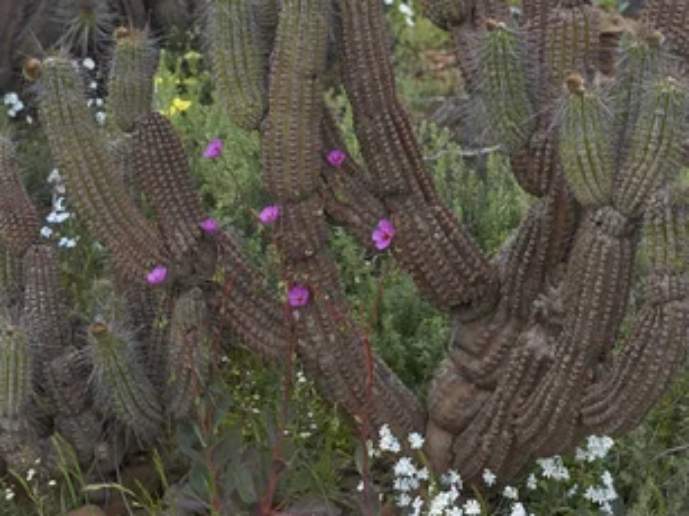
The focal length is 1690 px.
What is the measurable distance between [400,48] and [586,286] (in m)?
3.29

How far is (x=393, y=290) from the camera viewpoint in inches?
197

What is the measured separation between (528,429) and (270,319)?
683 mm

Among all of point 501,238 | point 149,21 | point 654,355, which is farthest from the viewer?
point 149,21

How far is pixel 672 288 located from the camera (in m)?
3.64

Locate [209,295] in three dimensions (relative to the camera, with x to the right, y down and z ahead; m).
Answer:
(-0.33, 0.09, 4.20)

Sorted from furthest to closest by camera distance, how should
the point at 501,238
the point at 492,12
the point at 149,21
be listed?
the point at 149,21 > the point at 501,238 > the point at 492,12

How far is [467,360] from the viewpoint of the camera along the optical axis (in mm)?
4309

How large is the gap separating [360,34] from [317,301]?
26.4 inches

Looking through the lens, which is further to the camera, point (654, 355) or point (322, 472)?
point (322, 472)

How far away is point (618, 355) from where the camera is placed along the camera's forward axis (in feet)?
12.6

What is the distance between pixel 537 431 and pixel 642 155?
792 millimetres

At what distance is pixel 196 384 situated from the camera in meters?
4.16

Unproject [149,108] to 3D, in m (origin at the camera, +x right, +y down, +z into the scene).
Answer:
(-0.47, -0.36, 4.05)

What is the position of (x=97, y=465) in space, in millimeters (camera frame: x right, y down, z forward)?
(-652, 548, 4457)

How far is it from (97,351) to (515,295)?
105cm

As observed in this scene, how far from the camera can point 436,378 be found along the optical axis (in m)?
4.41

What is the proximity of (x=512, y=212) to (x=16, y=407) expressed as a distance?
71.8 inches

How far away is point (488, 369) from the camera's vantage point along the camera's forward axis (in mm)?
4233

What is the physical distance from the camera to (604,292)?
3.78 m

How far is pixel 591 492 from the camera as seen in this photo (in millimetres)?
4058

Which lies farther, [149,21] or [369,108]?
[149,21]

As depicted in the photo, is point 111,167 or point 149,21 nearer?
point 111,167
